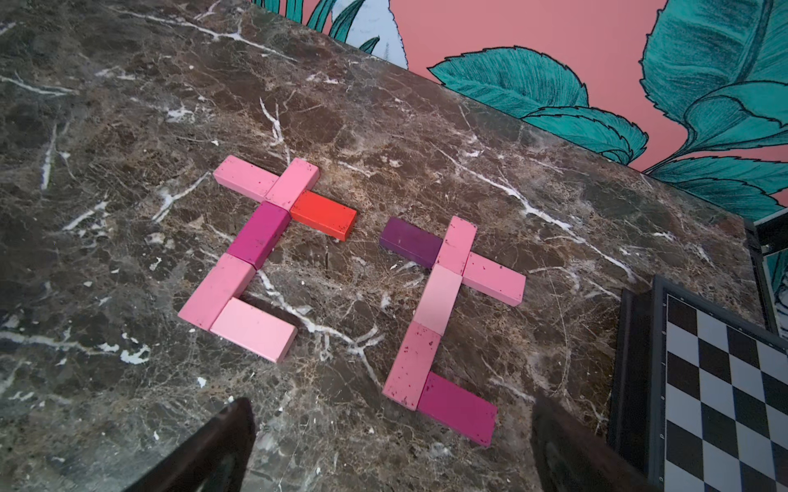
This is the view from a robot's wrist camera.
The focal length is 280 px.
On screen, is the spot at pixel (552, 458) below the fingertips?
Yes

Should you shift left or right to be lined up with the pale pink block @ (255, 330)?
Left

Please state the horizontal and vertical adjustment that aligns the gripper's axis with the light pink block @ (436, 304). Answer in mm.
41 mm to the right / 67 mm down

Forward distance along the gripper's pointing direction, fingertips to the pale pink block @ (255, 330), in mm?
About 113 mm

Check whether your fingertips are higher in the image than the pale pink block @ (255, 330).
No

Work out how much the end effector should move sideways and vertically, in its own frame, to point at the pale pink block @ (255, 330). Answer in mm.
112 mm to the left / 67 mm down

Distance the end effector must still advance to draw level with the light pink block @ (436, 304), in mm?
About 147 mm

